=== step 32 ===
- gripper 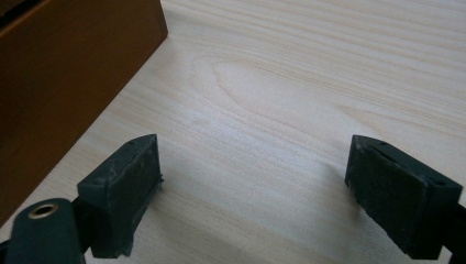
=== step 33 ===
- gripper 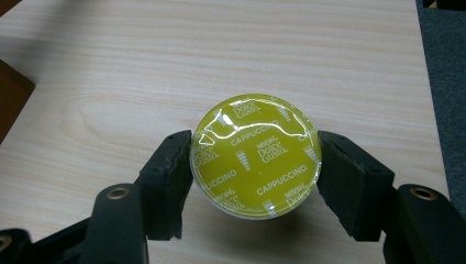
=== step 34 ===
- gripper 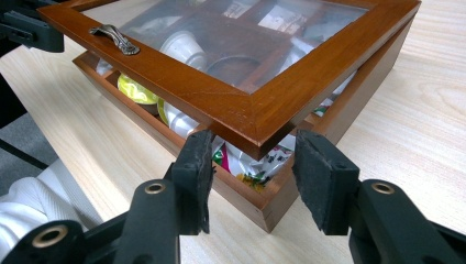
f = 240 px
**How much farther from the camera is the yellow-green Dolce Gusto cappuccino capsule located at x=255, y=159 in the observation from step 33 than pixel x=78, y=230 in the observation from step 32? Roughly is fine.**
0.03 meters

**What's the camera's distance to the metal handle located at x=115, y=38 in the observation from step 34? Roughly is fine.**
roughly 0.17 meters

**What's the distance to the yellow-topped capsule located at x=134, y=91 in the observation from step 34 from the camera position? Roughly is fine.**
roughly 0.21 meters

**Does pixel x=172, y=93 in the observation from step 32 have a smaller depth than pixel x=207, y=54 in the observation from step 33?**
yes

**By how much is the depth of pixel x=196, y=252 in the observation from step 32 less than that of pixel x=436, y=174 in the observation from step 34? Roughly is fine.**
0.07 meters

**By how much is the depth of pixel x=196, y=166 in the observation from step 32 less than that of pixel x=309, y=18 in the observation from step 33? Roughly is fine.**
0.07 meters

